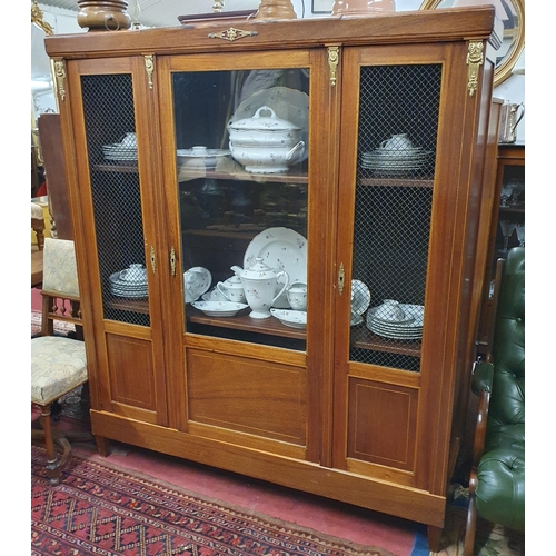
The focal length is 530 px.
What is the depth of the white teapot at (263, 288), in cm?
188.7
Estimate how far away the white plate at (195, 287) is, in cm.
192.7
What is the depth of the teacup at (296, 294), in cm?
180.2
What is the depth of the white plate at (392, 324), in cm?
163.3
